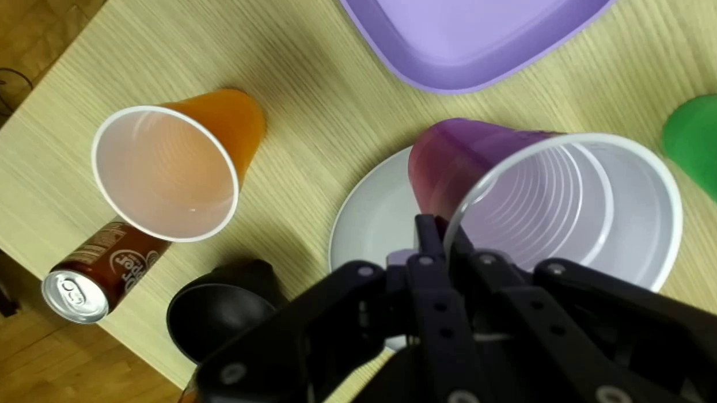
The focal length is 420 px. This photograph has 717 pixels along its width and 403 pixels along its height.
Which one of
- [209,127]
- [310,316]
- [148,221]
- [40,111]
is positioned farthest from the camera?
[40,111]

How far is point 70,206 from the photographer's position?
0.43 meters

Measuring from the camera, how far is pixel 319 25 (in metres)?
0.32

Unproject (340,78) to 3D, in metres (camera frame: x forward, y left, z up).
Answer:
(0.338, 0.014, 0.099)

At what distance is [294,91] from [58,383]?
2074 mm

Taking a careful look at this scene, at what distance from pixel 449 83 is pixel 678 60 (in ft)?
0.55

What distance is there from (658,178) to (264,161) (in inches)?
11.88

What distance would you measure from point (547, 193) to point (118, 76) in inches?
13.68

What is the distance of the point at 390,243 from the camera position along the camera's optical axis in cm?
40.3

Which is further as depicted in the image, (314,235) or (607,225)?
(314,235)

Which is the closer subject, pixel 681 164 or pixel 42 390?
pixel 681 164

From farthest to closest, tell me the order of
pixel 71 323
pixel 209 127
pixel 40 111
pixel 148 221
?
1. pixel 71 323
2. pixel 40 111
3. pixel 148 221
4. pixel 209 127

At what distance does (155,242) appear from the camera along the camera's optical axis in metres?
0.40

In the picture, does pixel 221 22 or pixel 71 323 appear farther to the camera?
pixel 71 323

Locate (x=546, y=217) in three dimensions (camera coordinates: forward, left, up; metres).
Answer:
(0.214, -0.096, -0.008)

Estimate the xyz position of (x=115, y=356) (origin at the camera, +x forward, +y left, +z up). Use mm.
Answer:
(1660, 956, -608)

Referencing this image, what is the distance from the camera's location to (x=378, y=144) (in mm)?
361

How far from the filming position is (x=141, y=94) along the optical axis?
0.36 metres

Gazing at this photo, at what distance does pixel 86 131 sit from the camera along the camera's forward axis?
0.38 m

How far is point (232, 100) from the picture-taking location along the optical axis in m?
0.32

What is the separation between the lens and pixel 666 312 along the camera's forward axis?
98 mm

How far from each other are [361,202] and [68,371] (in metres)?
1.94

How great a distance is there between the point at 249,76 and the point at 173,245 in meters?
0.20
